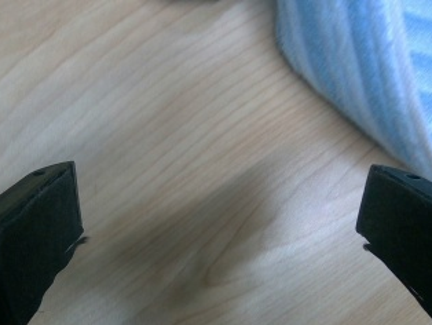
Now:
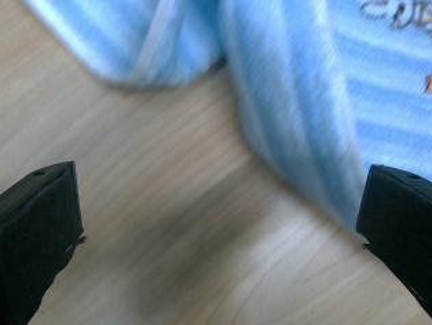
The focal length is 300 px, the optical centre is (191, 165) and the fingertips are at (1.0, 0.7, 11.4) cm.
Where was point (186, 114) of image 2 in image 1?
[225, 27]
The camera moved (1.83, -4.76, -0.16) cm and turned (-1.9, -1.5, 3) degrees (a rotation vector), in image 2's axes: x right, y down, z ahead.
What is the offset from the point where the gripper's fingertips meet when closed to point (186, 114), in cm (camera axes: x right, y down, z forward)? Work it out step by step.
In image 1: (225, 27)
Lens distortion: small
Without the rotation = (225, 27) rotated by (1.9, 1.5, -3) degrees = (226, 12)
Shift in y = 12 − 114 = -102 px
Pixels from centre = 12 − 165 = -153 px
Depth = (focal length × move down − pixels from centre × move ahead) / shift = (300 × (-4.76) − (-153) × (-0.16)) / (-102) = (-1428 − 24.48) / (-102) = -1452.48 / (-102) = 14.2 cm
Right of the camera = (x − centre x) × depth / focal length = (186 − 191) × 14.2 / 300 = -0.2 cm
Down from the camera = (y − centre y) × depth / focal length = (114 − 165) × 14.2 / 300 = -2.4 cm
From the fingertips = (right, down, depth) − fingertips = (-0.2, -2.4, 14.2) − (1.0, 0.7, 11.4) = (-1.2, -3.1, 2.8) cm
Between the fingers? no
